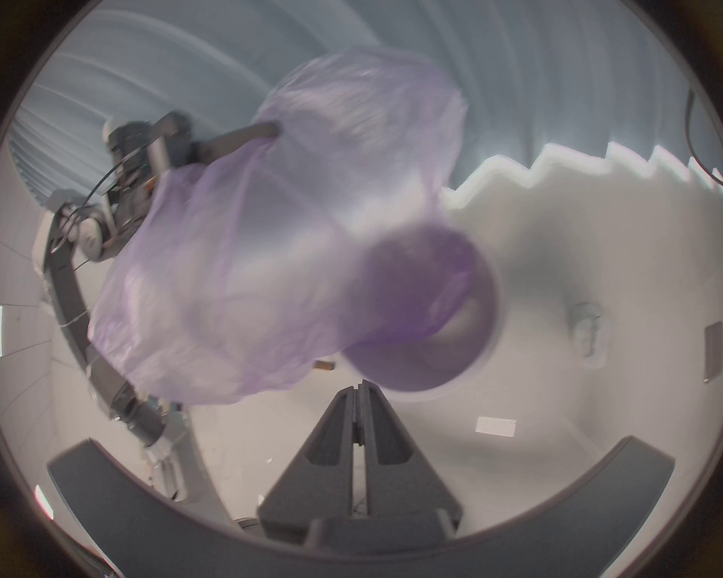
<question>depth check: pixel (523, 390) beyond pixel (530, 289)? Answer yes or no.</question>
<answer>No.</answer>
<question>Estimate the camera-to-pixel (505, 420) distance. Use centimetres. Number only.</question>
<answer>25.4</answer>
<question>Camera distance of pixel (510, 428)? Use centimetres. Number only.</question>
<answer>24.4</answer>
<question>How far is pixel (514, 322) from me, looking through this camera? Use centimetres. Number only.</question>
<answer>30.9</answer>
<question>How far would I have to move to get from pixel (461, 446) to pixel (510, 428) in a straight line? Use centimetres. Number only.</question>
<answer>9.5</answer>
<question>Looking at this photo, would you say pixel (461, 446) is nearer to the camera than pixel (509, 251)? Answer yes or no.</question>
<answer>Yes.</answer>
